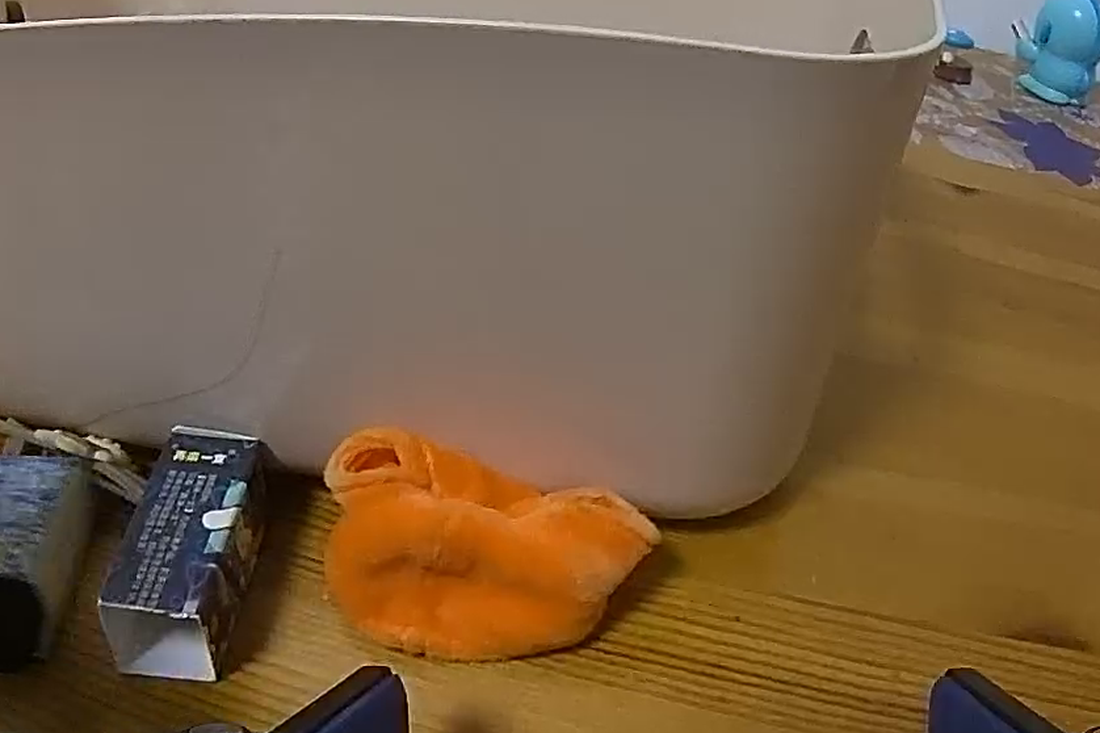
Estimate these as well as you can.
<question>If you faced the camera, which of your ears, left or right, would be nearer to the carton at (188, 553)?</question>
<answer>right</answer>
<question>Starting at the middle of the photo, does the path to the blue figurine head away from or towards the left border?</question>
<answer>away from</answer>
<question>Which image direction, right or left, takes a centred tool toward the blue figurine?</question>
<answer>right</answer>
